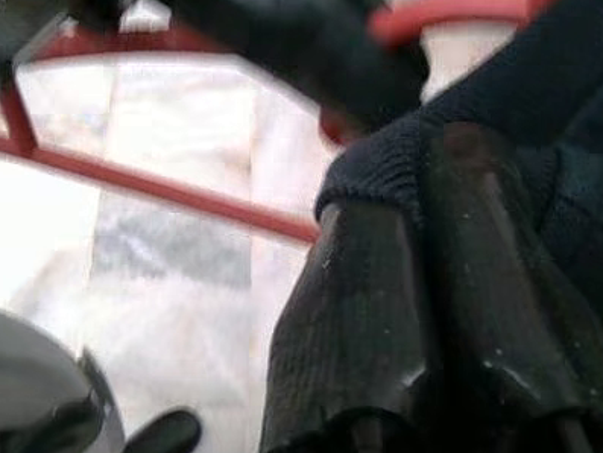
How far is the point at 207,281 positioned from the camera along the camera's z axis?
0.95 m

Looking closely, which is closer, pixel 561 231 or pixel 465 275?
pixel 465 275

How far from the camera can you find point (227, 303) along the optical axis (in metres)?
0.93

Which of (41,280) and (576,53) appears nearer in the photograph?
(576,53)

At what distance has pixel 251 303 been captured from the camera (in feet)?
3.04

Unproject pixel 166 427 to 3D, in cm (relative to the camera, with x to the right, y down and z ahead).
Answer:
(-17.3, 25.9, 80.3)

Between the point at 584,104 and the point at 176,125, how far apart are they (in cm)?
102.5

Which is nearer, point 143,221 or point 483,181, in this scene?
point 483,181

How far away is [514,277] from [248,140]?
102.1cm

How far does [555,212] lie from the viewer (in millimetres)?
94

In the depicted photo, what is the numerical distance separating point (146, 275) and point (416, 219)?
0.92 meters

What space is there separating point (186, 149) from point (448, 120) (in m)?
0.99

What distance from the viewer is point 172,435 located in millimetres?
798

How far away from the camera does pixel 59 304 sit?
3.063ft

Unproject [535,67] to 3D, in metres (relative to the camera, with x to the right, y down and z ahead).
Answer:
(0.041, -0.028, 0.104)

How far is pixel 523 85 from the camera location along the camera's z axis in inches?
4.07

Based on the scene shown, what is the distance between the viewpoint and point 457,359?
0.194 feet

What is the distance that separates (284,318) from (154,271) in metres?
0.92

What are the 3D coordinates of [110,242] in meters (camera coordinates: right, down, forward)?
(-0.296, 0.025, 0.980)

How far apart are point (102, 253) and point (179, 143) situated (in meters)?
0.23

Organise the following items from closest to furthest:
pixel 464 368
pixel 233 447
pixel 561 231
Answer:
pixel 464 368 → pixel 561 231 → pixel 233 447

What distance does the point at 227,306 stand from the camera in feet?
3.04

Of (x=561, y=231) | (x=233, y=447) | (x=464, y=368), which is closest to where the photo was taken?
(x=464, y=368)
